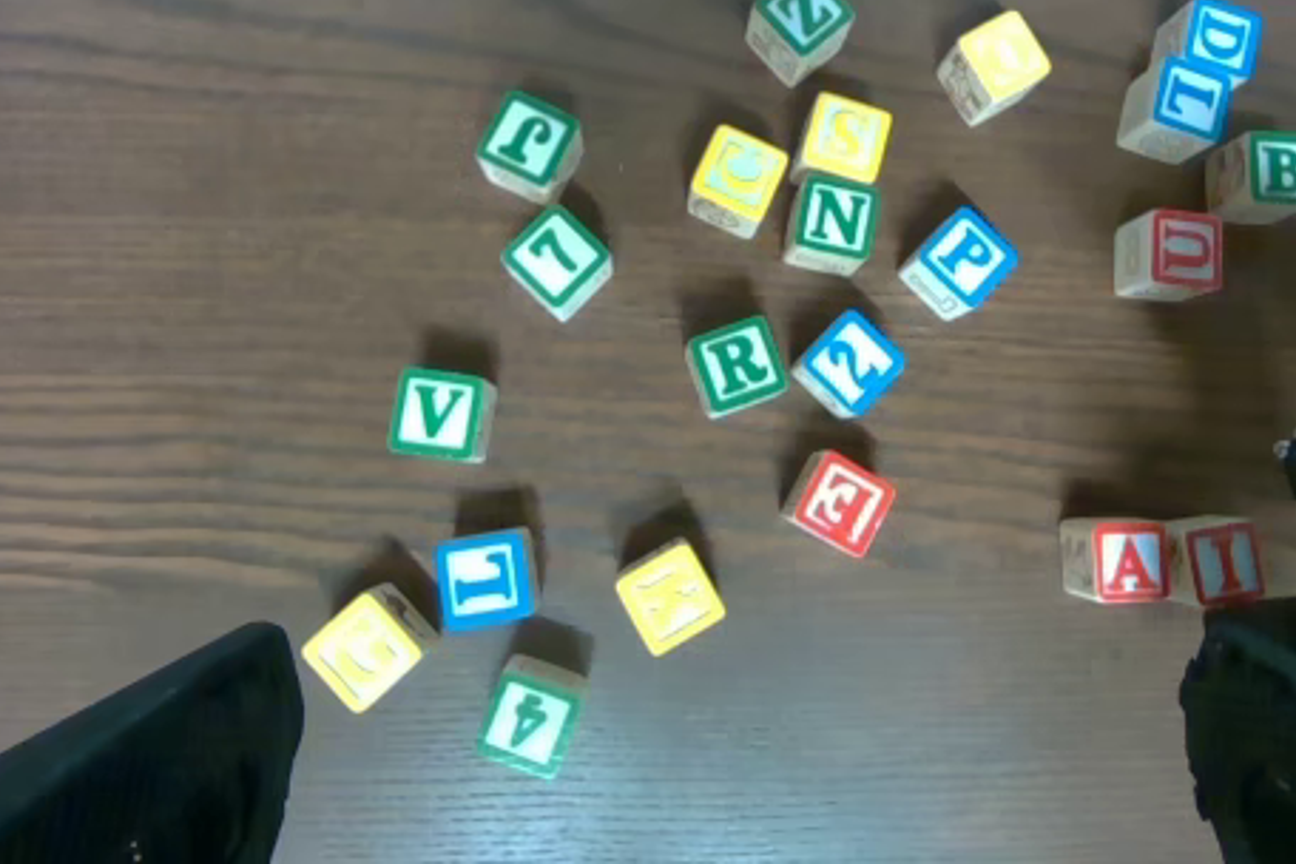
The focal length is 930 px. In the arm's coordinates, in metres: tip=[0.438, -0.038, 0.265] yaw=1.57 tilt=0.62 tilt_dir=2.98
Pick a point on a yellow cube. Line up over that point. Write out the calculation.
Yellow cube: at (666, 592)
Going straight down, the gripper lands at: (651, 551)
Error right in the picture ≈ 0.005 m
Error up in the picture ≈ -0.014 m
Picture right, in the arm's axes = (cos(yaw), sin(yaw)) = (cos(1.57), sin(1.57)) = (0.001, 1.000)
Picture up, in the arm's axes = (-sin(yaw), cos(yaw)) = (-1.000, 0.001)
Move = error right * picture right + error up * picture up = 0.005 * (0.001, 1.000) + (-0.014) * (-1.000, 0.001) = (0.014, 0.005) m
New position = tip + move = (0.438, -0.038) + (0.014, 0.005) = (0.452, -0.033) m
Distance to move = sqrt(0.014^2 + 0.005^2) = 0.015 m
Already lined up (within 0.02 m)? 0.015 < 0.02, so yes
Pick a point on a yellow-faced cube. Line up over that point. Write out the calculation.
Yellow-faced cube: at (737, 180)
Going straight down, the gripper lands at: (651, 551)
Error right in the picture ≈ 0.029 m
Error up in the picture ≈ 0.138 m
Picture right, in the arm's axes = (cos(yaw), sin(yaw)) = (cos(1.57), sin(1.57)) = (0.001, 1.000)
Picture up, in the arm's axes = (-sin(yaw), cos(yaw)) = (-1.000, 0.001)
Move = error right * picture right + error up * picture up = 0.029 * (0.001, 1.000) + 0.138 * (-1.000, 0.001) = (-0.138, 0.029) m
New position = tip + move = (0.438, -0.038) + (-0.138, 0.029) = (0.300, -0.009) m
Distance to move = sqrt((-0.138)^2 + 0.029^2) = 0.141 m
Already lined up (within 0.02 m)? 0.141 >= 0.02, so no
